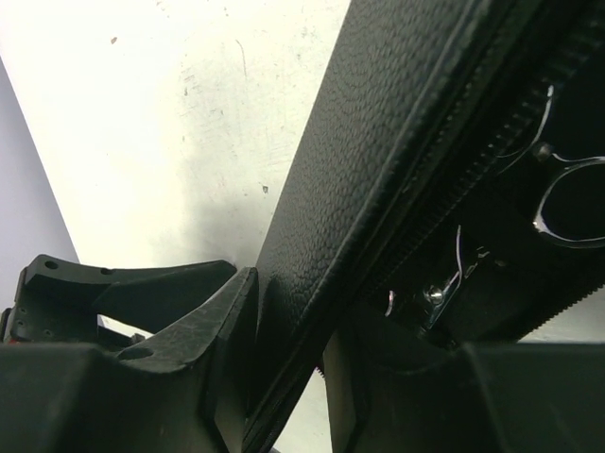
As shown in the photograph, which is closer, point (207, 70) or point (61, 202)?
point (207, 70)

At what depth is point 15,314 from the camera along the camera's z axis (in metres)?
0.217

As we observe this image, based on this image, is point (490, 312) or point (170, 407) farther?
point (490, 312)

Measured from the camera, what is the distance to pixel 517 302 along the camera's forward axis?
142 millimetres

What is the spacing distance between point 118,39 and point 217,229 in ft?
0.530

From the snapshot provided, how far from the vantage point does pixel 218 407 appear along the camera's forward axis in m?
0.074

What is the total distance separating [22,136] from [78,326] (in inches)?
20.88

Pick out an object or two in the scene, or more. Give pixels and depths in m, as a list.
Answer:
- scissors (596, 200): 0.115 m

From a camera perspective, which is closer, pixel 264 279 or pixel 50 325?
pixel 264 279

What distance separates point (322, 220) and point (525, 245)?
76mm

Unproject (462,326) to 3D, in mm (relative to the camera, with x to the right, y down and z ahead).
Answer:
(62, 38, 158)

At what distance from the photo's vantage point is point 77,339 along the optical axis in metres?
0.238

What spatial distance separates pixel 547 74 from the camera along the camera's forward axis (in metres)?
0.054

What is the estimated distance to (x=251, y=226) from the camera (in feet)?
0.834

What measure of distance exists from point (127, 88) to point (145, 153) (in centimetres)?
5.2

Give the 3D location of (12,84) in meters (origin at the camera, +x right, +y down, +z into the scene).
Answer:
(-0.421, -0.207, 0.582)

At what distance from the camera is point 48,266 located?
24.7cm

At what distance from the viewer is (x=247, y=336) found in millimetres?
112
